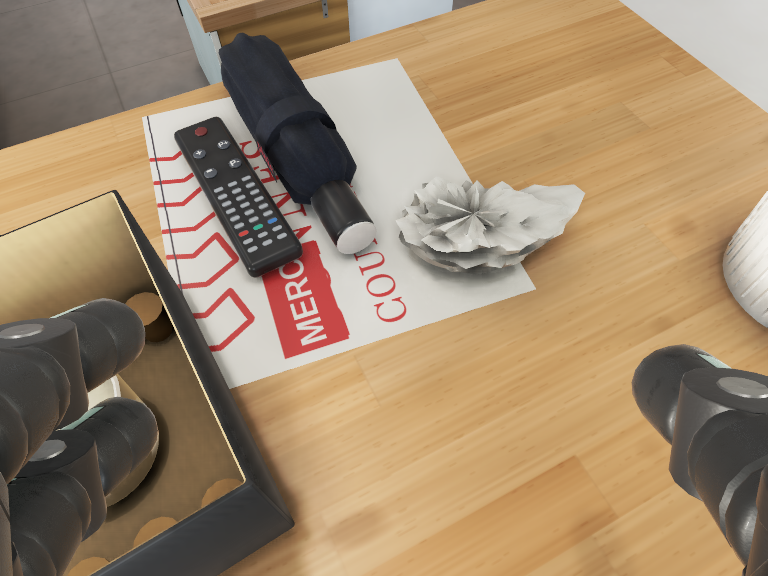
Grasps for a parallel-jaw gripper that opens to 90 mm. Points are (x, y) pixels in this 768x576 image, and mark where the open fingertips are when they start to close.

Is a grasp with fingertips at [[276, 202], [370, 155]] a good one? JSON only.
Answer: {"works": true}

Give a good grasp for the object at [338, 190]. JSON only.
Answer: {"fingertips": [[281, 201], [368, 161]]}

